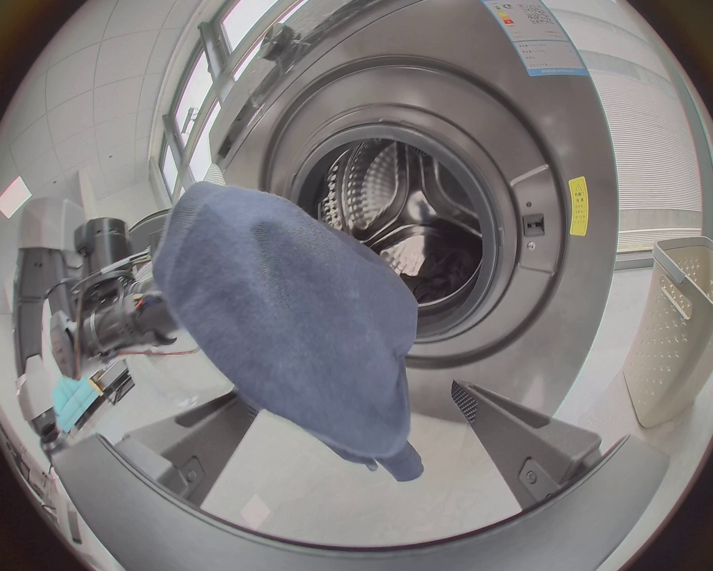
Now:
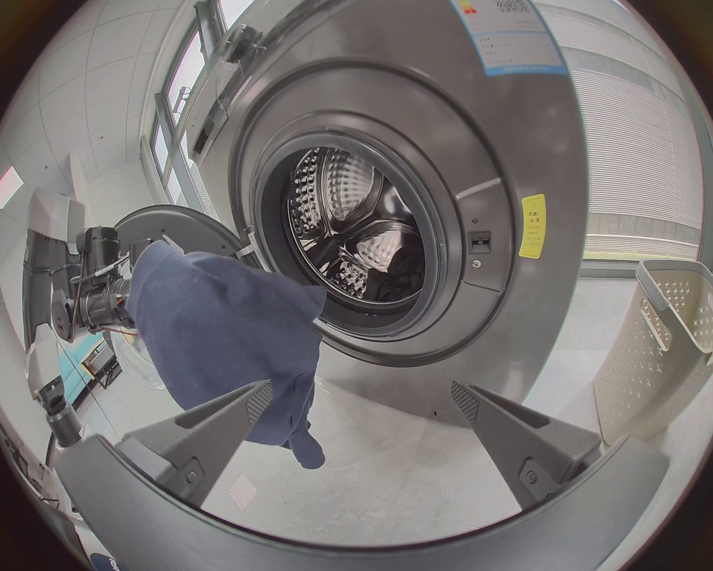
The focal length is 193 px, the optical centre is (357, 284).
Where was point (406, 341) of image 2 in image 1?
[457, 338]
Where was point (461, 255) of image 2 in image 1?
[516, 240]
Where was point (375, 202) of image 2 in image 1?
[400, 207]
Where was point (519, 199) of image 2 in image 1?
[566, 181]
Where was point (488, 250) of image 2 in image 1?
[541, 232]
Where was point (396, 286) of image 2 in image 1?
[431, 288]
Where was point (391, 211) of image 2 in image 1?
[416, 216]
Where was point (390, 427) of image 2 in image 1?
[428, 437]
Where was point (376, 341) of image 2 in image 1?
[421, 342]
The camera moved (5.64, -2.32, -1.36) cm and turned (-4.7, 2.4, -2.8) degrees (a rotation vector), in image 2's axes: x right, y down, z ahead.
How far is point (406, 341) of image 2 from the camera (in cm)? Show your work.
In image 1: (457, 338)
Lens distortion: too large to triangulate
Depth by eye ≈ 29.3 cm
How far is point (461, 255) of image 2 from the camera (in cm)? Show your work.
In image 1: (516, 240)
Lens distortion: too large to triangulate
Depth by eye ≈ 17.8 cm
